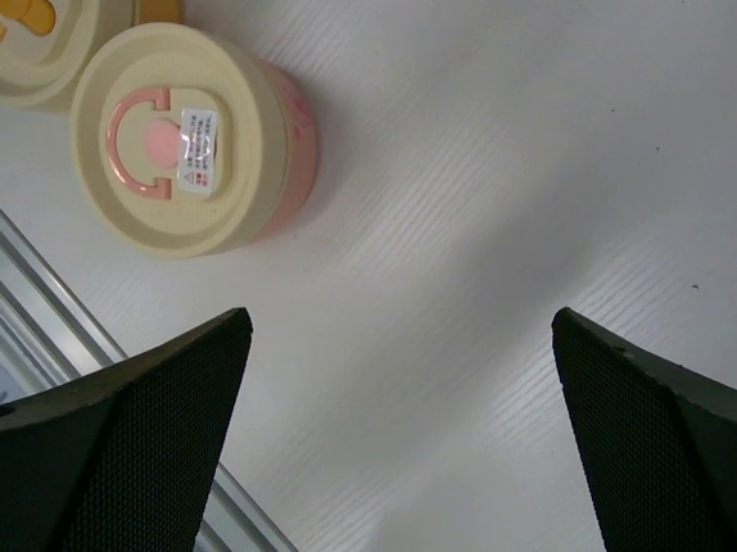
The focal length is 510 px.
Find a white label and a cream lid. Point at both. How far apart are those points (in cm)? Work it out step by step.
White label: at (198, 129), depth: about 23.9 cm
Cream lid: at (161, 69), depth: about 24.6 cm
Gap across the image: about 3.8 cm
Depth gap = 24.6 - 23.9 = 0.7 cm
Straight-line distance = sqrt(gap across the image^2 + depth gap^2) = sqrt(3.8^2 + 0.7^2) = 3.9 cm
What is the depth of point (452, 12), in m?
0.266
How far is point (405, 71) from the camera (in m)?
0.276
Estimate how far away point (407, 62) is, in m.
0.275
